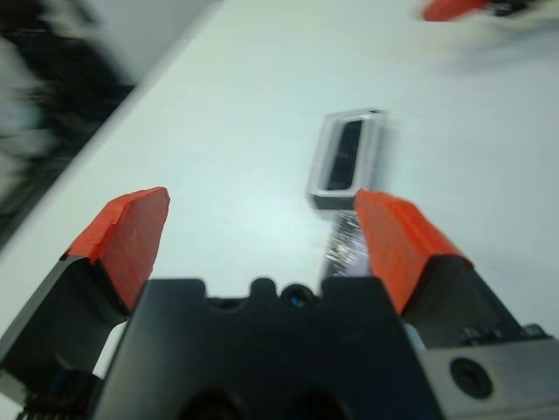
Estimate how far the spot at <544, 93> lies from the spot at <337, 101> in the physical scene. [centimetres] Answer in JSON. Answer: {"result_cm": 19}
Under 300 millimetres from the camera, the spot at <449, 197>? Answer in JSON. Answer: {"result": true}
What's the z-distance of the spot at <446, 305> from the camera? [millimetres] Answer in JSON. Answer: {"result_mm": 72}
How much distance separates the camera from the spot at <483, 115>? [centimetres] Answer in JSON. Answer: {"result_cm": 23}
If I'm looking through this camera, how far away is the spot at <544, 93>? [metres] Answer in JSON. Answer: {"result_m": 0.21}
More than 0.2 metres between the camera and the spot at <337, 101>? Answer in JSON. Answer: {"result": true}
